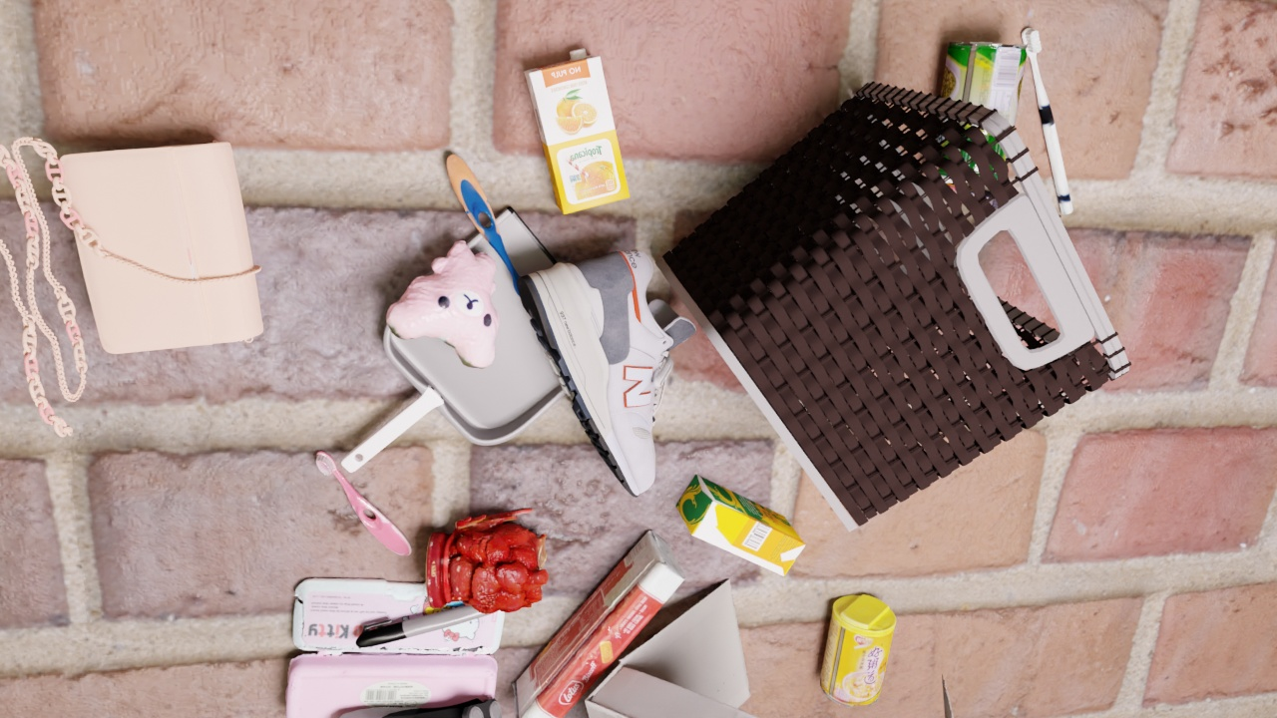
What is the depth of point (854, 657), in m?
0.967
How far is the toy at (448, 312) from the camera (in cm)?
75.8
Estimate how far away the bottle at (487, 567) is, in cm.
85.6
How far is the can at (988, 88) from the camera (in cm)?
81.9
